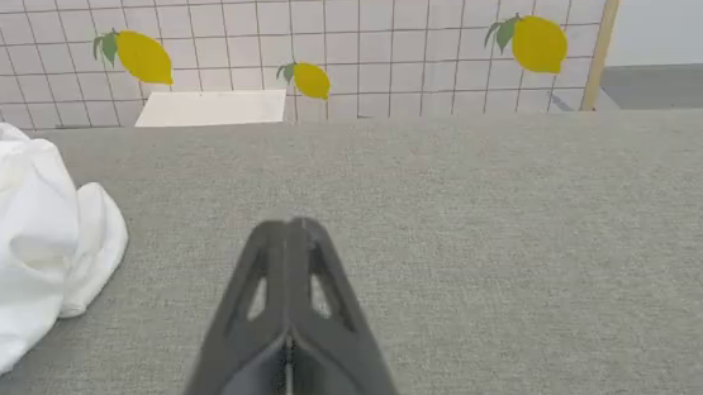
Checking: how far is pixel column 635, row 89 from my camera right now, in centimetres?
I'd say 120.9 cm.
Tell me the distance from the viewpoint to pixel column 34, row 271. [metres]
The depth is 0.228 m.
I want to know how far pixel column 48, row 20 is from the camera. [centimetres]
The depth is 86.8 cm.
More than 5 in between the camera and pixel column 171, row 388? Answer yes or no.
yes
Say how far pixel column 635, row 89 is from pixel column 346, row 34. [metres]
Roughly 0.604 m.
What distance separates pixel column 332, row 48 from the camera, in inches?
36.4 in or so.
